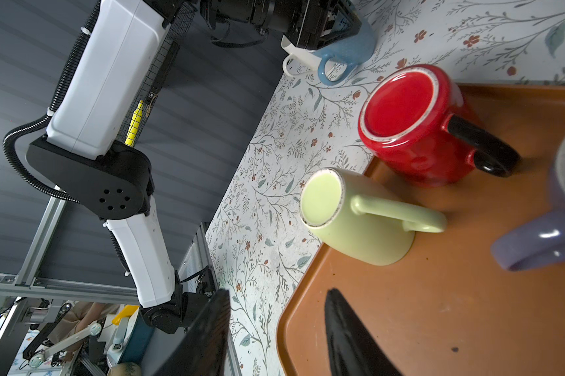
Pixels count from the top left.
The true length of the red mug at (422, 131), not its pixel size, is 11.4 centimeters.
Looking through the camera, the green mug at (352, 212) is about 18.8 centimeters away.
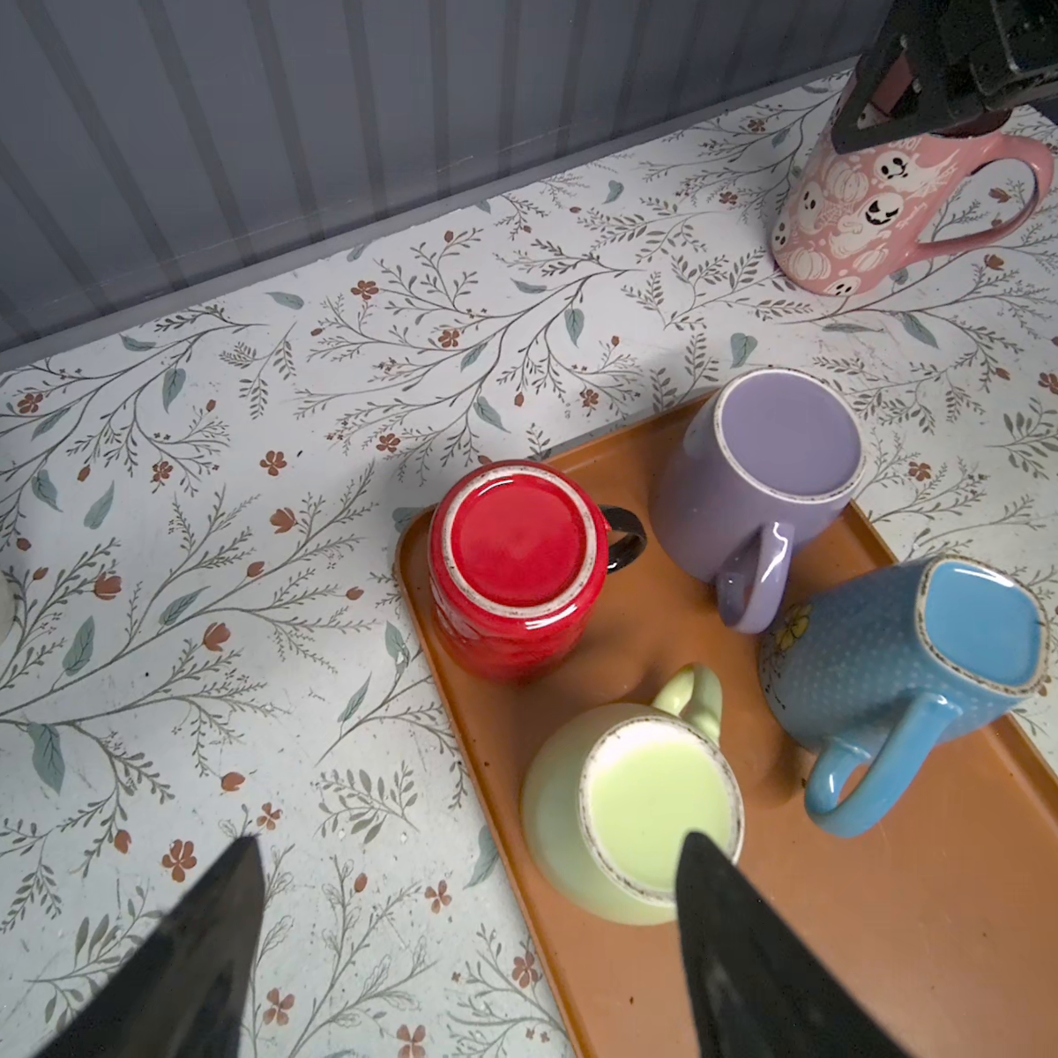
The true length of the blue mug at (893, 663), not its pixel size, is 11.4 centimeters.
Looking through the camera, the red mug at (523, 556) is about 26.4 centimeters away.
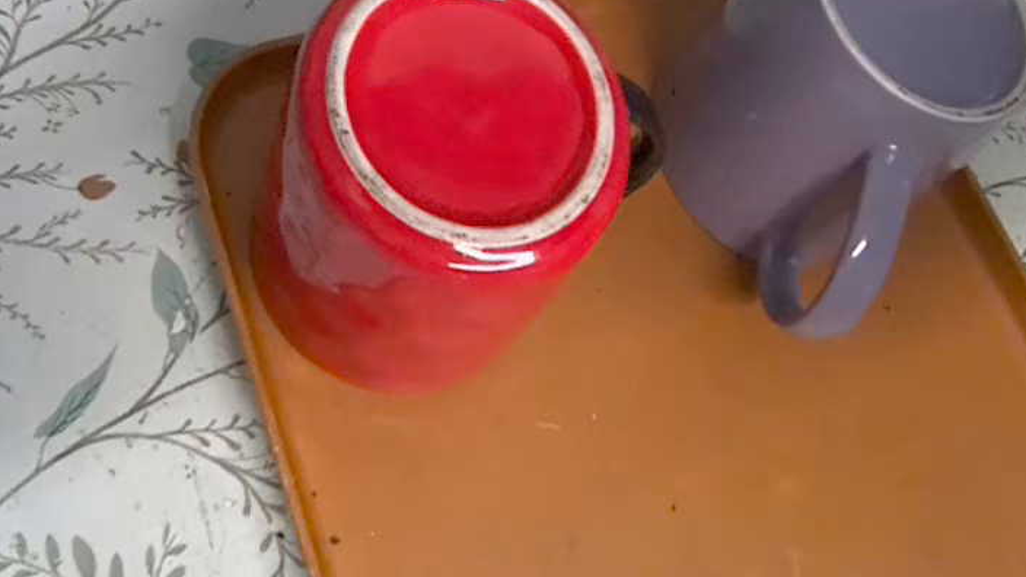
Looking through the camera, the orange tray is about 29.5 centimeters away.
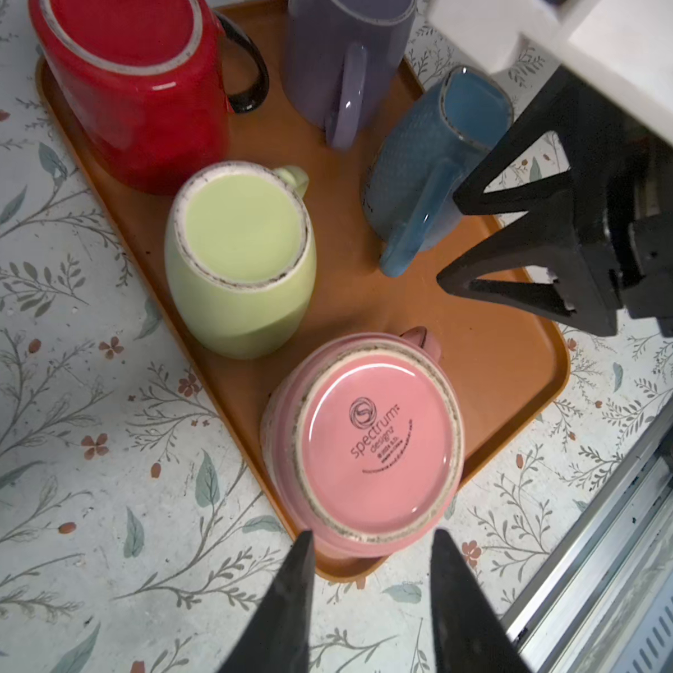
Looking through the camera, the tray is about 32.4 centimeters away.
